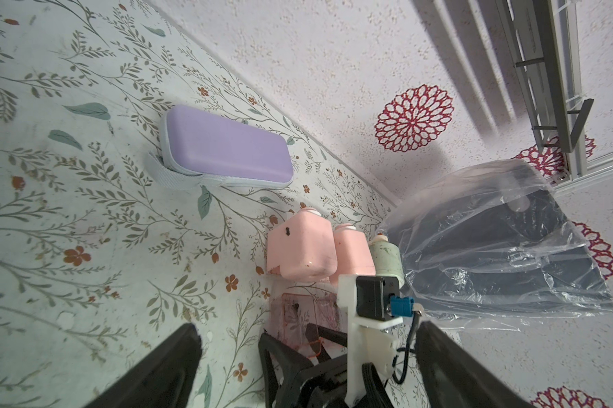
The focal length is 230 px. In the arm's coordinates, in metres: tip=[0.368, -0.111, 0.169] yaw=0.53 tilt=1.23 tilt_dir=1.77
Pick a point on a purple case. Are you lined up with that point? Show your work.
Purple case: at (211, 146)
Spot straight below the gripper: (179, 358)
Offset right in the picture ≈ -0.040 m (as if seen from straight overhead; perspective puts the point's pixel right of the landing spot)
Offset up in the picture ≈ 0.174 m
Picture right, in the arm's axes = (cos(yaw), sin(yaw)) = (cos(0.53), sin(0.53)) = (0.863, 0.506)
Picture up, in the arm's axes = (-sin(yaw), cos(yaw)) = (-0.506, 0.863)
Move = offset right × picture right + offset up × picture up = -0.040 × (0.863, 0.506) + 0.174 × (-0.506, 0.863) = (-0.123, 0.130) m
Target = tip + move = (0.368, -0.111) + (-0.123, 0.130) = (0.245, 0.019) m
Distance to move = √((-0.123)² + 0.130²) = 0.179 m
Lined up (within 0.02 m)? 0.179 ≥ 0.02, so no
